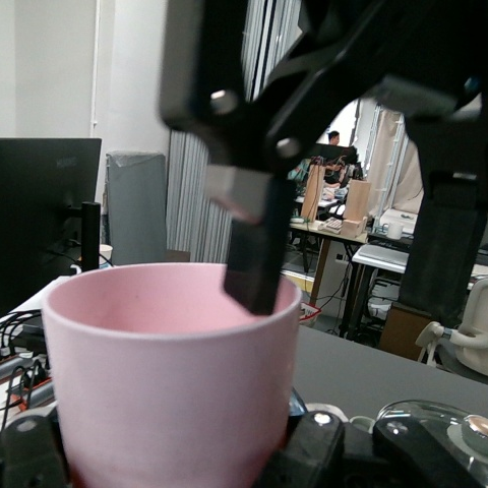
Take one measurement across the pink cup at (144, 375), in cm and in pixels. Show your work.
True size: about 5.9 cm
Edges: (52, 375), (292, 375)
Size in the image = 292 - 52 = 240 px
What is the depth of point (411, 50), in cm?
12.1
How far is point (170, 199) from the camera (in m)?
2.641
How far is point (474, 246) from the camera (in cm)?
16.8
